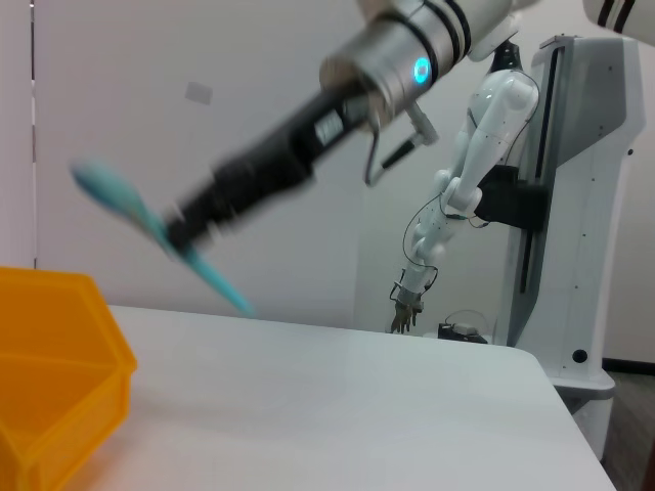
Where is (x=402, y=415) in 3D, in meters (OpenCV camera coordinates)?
(0.068, 0.140, 0.522)

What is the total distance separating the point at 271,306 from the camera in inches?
31.01

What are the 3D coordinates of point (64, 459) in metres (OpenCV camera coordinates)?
(-0.141, 0.117, 0.347)

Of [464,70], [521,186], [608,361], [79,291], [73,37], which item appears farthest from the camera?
[608,361]

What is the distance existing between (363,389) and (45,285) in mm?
286

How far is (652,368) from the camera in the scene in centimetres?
296.8

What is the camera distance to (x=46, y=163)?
762 millimetres

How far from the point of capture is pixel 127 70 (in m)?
0.738

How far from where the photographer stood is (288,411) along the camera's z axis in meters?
0.513

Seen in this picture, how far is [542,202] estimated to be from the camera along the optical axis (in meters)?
1.897

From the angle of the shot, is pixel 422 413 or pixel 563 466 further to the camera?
pixel 422 413

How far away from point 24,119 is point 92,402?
1.585 feet

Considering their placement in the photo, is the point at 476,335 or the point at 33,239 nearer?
the point at 33,239

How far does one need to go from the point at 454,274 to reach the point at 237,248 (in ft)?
6.475

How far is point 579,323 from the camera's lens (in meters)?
1.937

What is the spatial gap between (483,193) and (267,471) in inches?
65.57

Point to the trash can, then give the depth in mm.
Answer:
(61, 378), 430 mm

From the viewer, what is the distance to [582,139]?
1.838m
